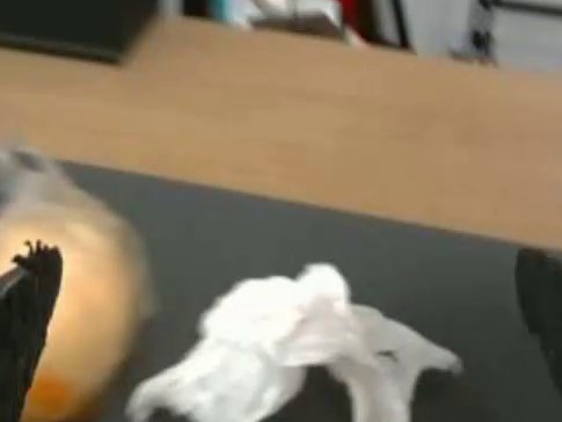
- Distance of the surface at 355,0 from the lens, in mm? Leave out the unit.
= 2438
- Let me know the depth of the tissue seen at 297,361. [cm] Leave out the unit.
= 22.7
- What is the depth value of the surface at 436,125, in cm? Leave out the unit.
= 45.7
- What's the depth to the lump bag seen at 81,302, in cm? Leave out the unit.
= 21.1
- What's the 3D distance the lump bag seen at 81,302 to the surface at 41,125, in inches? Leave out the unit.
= 9.0
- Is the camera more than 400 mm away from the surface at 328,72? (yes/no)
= Yes.
